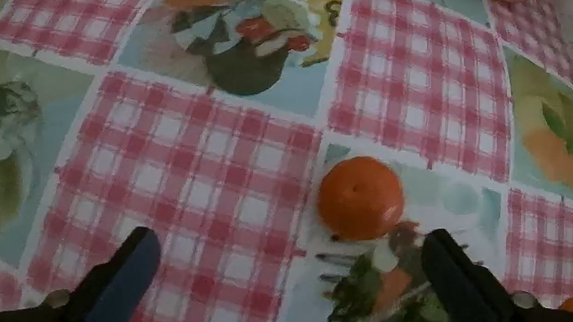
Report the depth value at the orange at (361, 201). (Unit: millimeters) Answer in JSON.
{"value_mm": 125}
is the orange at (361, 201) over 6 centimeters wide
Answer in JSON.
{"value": false}
